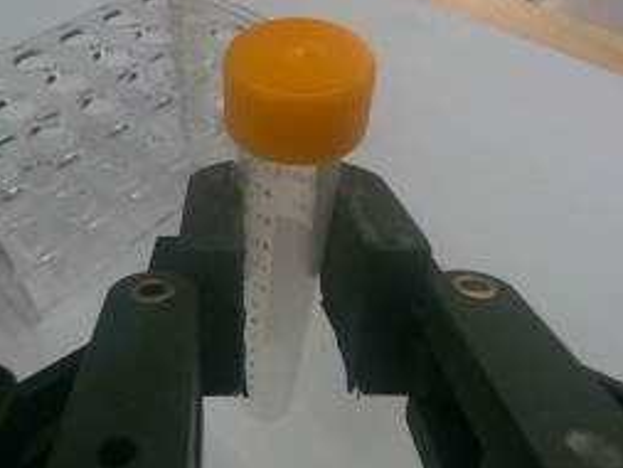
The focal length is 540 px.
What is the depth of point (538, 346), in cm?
6.2
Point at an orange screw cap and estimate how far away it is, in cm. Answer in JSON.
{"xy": [299, 65], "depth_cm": 6.1}
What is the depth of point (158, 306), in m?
0.069
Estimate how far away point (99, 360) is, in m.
0.060
